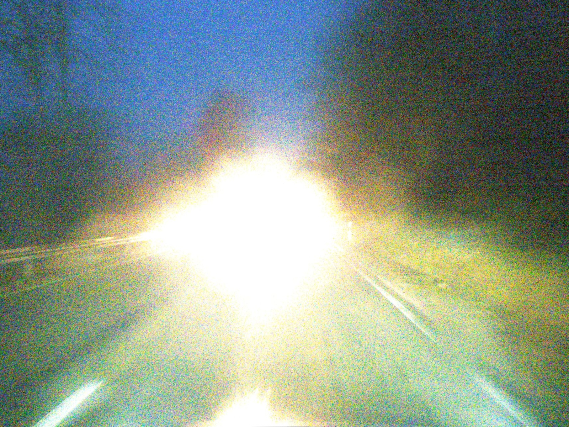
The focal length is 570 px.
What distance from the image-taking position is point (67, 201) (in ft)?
76.7

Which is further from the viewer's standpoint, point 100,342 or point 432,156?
point 432,156

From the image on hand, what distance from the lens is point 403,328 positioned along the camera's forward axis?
7.66m

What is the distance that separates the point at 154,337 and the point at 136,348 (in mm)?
619

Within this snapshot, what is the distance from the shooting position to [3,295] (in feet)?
35.3

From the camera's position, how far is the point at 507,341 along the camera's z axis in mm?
6131

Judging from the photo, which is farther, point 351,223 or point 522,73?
point 351,223

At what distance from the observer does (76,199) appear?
23.5 m

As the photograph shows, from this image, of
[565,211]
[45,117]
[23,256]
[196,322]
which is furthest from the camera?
[45,117]

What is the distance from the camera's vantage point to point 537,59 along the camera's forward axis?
12.3 m

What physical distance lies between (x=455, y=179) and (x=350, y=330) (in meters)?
18.5

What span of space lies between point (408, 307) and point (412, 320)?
1.10 m

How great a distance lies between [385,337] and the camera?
7104 millimetres

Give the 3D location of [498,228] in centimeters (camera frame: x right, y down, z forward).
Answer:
(667, 45, 1779)

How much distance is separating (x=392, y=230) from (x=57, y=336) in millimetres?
18665

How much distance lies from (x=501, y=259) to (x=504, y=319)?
4.28 m

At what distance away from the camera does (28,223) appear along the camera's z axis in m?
22.9

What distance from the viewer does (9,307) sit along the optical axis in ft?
30.2

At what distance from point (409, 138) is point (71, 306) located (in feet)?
71.3

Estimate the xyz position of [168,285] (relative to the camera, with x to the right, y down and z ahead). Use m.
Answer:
(-2.37, 1.40, 11.84)

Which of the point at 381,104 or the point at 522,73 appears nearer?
the point at 522,73

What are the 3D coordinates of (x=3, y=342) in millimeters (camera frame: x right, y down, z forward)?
(-3254, 1420, 6729)

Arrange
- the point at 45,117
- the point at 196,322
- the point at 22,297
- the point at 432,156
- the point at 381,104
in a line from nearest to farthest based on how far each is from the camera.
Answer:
the point at 196,322, the point at 22,297, the point at 45,117, the point at 432,156, the point at 381,104
